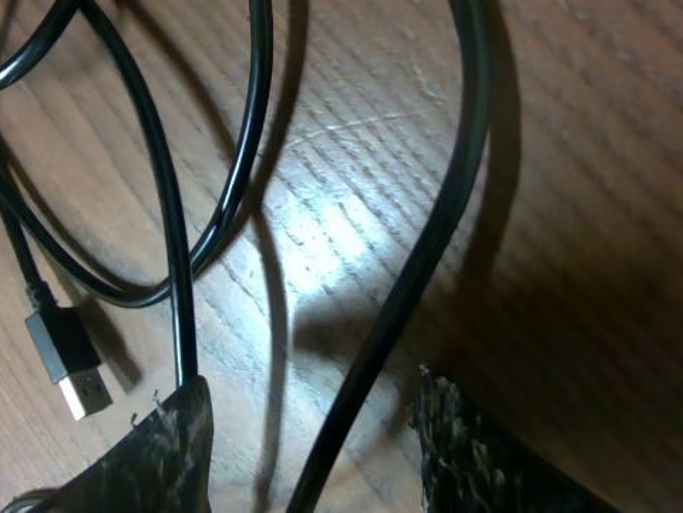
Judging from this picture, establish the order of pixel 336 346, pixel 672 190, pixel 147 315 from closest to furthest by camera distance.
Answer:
pixel 672 190 → pixel 336 346 → pixel 147 315

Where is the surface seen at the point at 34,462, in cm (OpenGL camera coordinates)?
(-11.6, -7.8, -16.5)

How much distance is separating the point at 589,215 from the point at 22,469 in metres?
0.21

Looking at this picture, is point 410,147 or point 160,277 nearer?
point 410,147

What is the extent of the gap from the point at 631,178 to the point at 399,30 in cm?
4.6

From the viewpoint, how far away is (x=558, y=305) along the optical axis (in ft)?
0.28

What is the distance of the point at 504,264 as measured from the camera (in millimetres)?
87

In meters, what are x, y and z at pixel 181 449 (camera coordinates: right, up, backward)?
(-0.025, -0.031, -0.071)

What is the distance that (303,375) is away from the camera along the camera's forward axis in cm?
10.9

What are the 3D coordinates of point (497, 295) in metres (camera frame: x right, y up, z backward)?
(0.029, -0.007, -0.089)

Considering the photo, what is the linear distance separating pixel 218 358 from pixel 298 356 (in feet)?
0.08

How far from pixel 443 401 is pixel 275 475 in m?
0.06

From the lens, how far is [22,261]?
13.9 cm

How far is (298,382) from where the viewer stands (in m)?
0.11

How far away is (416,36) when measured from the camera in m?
0.08

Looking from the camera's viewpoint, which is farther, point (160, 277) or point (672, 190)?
point (160, 277)

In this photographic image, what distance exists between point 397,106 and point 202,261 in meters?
0.06

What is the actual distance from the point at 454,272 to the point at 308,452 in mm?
59

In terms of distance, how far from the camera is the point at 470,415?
80 millimetres

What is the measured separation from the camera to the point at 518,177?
0.272 feet

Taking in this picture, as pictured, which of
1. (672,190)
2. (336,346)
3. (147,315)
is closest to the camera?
(672,190)

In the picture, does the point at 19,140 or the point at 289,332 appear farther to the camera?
the point at 19,140

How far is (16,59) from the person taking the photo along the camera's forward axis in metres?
0.11
